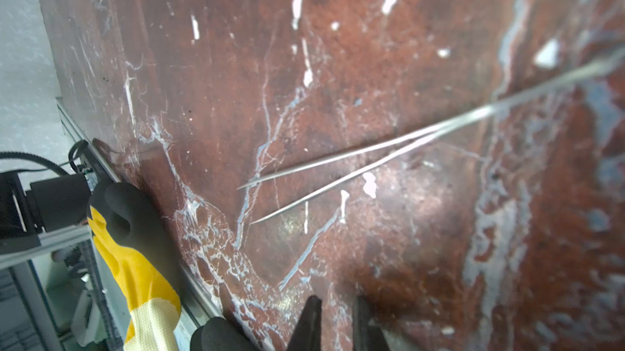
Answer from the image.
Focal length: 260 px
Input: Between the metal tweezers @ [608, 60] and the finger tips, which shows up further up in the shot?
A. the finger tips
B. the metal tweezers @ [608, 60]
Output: B
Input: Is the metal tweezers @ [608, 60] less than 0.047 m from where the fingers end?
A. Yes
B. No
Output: B
